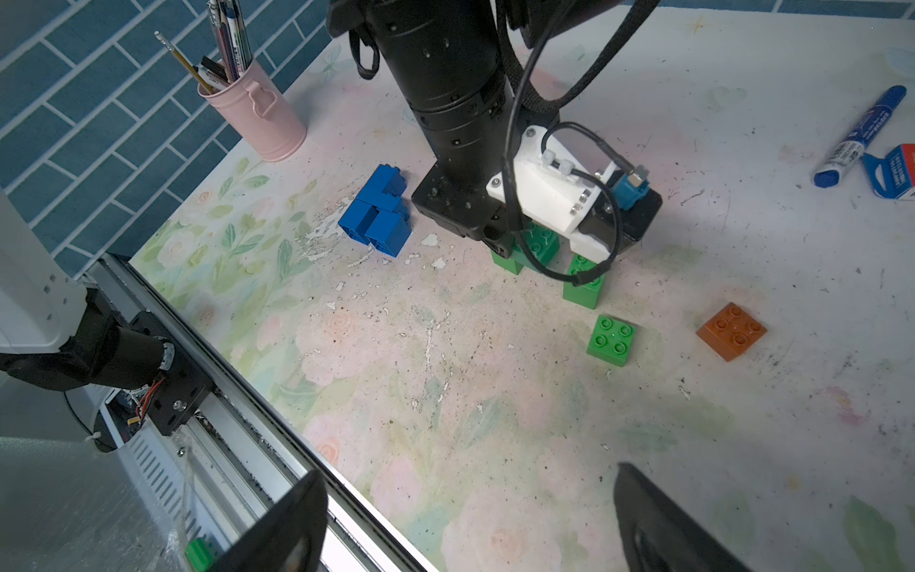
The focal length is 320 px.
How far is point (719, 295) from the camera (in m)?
0.29
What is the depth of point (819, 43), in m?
0.36
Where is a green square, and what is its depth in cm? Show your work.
Location: (611, 336)
Edge pixels: (604, 360), (618, 320)
Size in the image = √((618 − 604)² + (360 − 320)²) = 42 px
Actual size ≈ 3.5 cm
Distance from the camera = focal length × actual size / size in the image = 320 × 3.5 / 42 = 26.7 cm
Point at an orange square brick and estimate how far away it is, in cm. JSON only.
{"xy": [732, 330], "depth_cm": 25.7}
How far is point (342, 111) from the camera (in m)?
0.56
